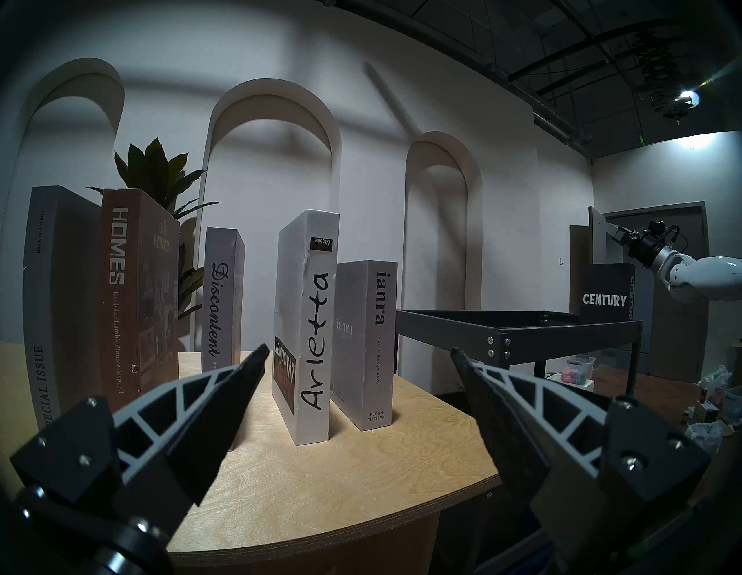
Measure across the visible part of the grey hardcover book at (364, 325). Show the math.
Real size ≈ 21.9 cm
Edges: (360, 429), (367, 260)
Size in the image = √((367 − 360)² + (429 − 260)²) = 169 px
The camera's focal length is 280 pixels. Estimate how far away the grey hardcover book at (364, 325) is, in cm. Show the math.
Distance from the camera = focal length × real size / size in the image = 280 × 21.9 / 169 = 36.3 cm
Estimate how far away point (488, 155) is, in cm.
235.6
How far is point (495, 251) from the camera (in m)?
2.37
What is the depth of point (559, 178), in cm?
322.9
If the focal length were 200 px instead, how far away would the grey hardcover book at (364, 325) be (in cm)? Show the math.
Distance from the camera = focal length × real size / size in the image = 200 × 21.9 / 169 = 25.9 cm
